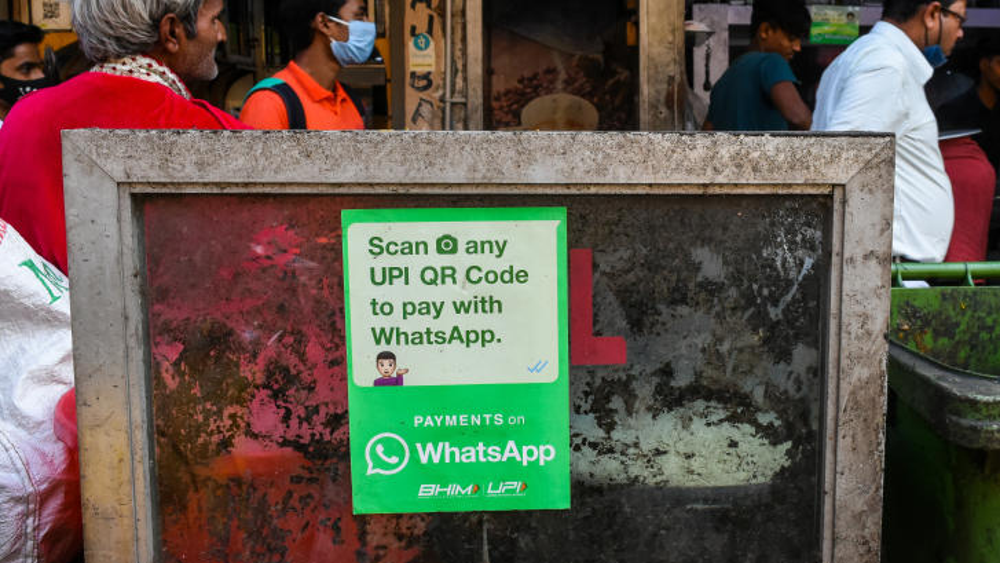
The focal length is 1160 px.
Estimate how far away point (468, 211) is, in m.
1.497
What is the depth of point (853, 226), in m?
1.505
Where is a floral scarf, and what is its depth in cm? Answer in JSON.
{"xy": [146, 72], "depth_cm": 198.6}
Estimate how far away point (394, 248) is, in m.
1.500
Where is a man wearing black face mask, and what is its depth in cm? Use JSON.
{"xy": [901, 101], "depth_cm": 292.0}
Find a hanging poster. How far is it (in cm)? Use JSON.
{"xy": [457, 357], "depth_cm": 151.4}
